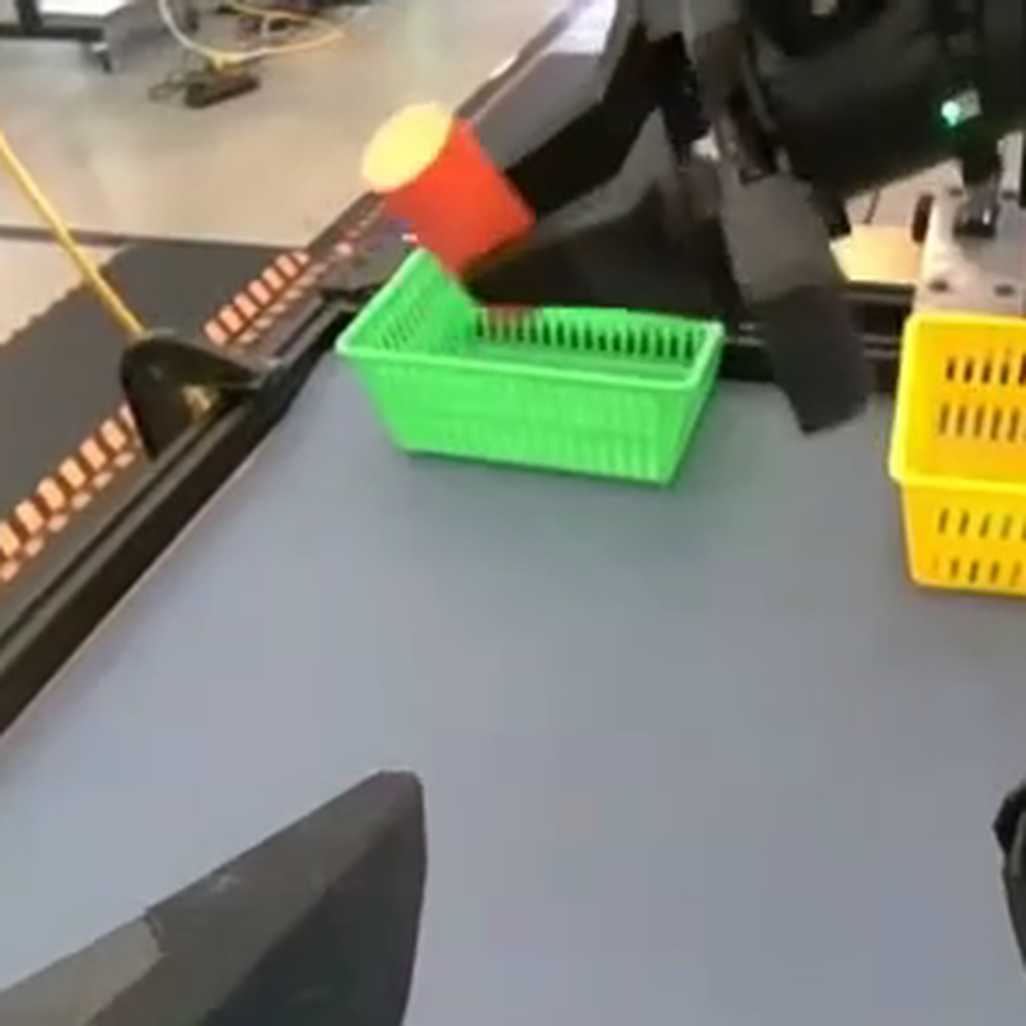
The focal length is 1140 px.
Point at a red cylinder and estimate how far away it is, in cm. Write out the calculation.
Pixel: (439, 187)
Edges: (393, 117), (485, 249)
Apparent span = sqrt((485 - 393)^2 + (249 - 117)^2) = 161 px
Actual span: about 4.3 cm
Distance from the camera = focal length * actual span / apparent span = 1140 * 4.3 / 161 = 30.4 cm
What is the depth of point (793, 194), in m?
0.25
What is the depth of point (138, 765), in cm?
38.0
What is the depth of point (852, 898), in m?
0.33
